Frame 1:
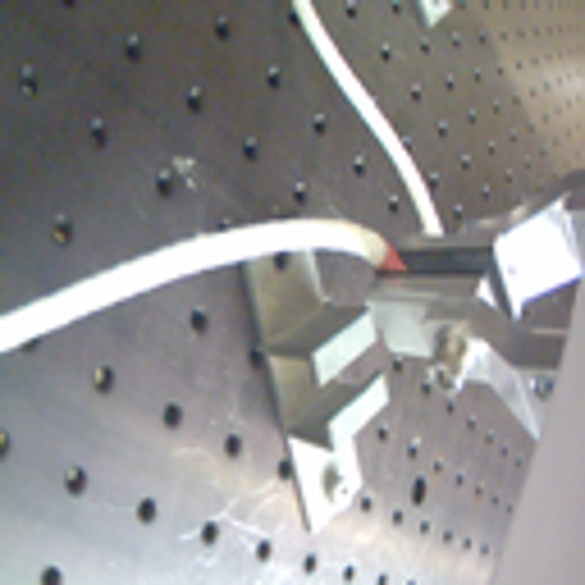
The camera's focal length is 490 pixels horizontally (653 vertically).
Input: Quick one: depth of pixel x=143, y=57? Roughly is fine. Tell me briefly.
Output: Looking through the camera, pixel x=143, y=57 is about 142 mm away.
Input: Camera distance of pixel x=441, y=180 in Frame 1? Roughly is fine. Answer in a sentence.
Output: Pixel x=441, y=180 in Frame 1 appears at a camera distance of 238 mm.
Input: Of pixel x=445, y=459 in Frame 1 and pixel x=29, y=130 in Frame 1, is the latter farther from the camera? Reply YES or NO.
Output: NO.
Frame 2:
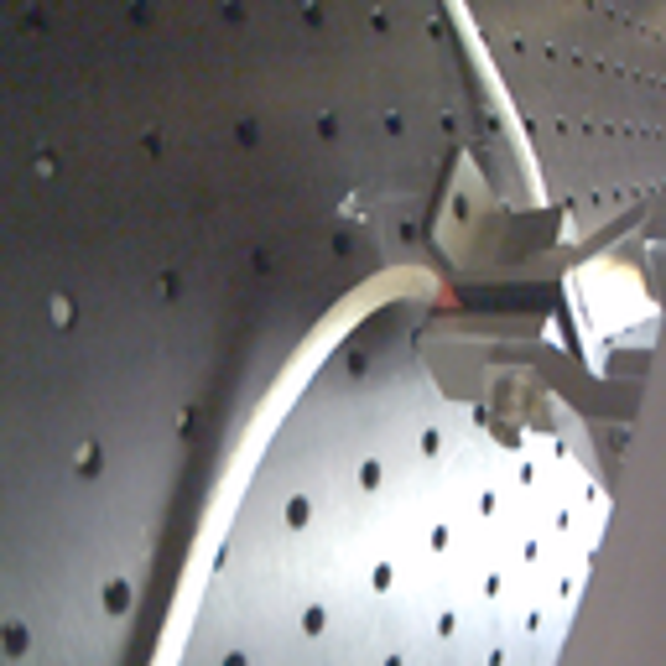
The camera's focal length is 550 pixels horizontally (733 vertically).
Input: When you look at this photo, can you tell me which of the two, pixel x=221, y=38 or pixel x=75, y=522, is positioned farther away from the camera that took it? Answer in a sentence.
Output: Comparing pixel x=221, y=38 with pixel x=75, y=522, the object at greater depth is pixel x=221, y=38.
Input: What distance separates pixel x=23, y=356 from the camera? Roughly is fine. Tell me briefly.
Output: From the lens, pixel x=23, y=356 is about 102 mm away.
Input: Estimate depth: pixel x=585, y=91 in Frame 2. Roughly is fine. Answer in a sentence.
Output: The range from the camera to pixel x=585, y=91 in Frame 2 is 227 mm.
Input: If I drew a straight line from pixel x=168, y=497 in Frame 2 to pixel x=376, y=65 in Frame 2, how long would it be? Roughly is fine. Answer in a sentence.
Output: Measured point to point, pixel x=168, y=497 in Frame 2 and pixel x=376, y=65 in Frame 2 are 107 mm apart.
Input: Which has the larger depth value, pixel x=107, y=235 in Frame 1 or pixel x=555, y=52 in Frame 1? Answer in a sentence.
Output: Comparing pixel x=107, y=235 in Frame 1 with pixel x=555, y=52 in Frame 1, the object at greater depth is pixel x=555, y=52 in Frame 1.
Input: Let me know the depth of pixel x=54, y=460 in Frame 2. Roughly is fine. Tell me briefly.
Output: The camera depth at pixel x=54, y=460 in Frame 2 is 105 mm.
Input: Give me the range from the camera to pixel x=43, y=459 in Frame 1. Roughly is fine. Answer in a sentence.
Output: In camera coordinates, pixel x=43, y=459 in Frame 1 has a depth of 123 mm.
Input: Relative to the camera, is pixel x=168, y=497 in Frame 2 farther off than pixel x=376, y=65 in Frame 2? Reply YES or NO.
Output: NO.
